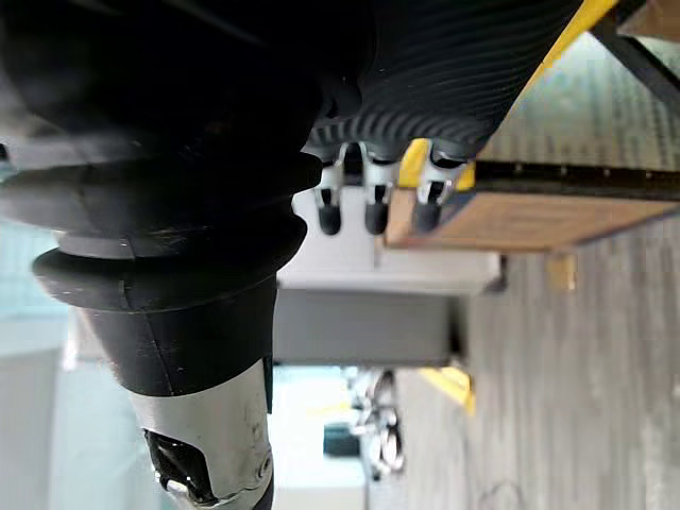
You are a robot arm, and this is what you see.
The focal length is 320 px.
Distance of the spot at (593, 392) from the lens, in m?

0.869

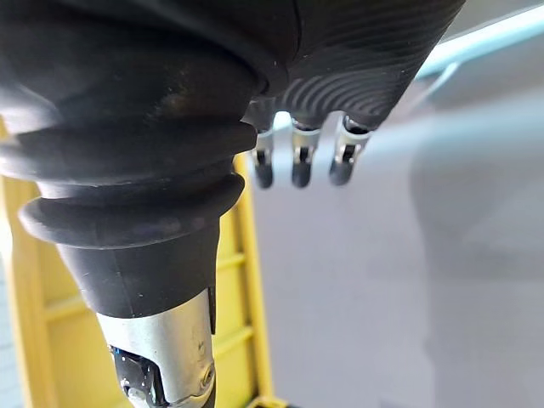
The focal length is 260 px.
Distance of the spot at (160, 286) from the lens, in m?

0.073

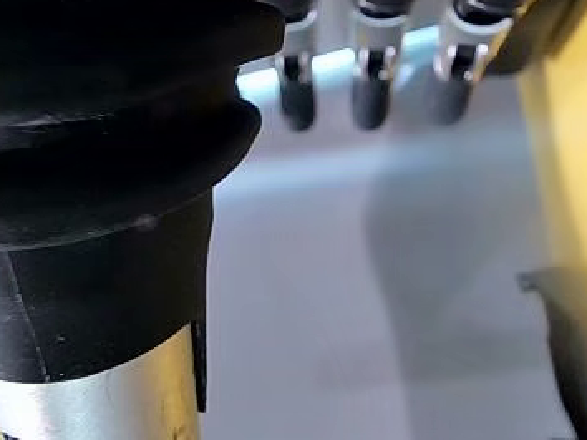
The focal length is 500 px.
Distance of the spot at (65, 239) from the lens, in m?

0.061

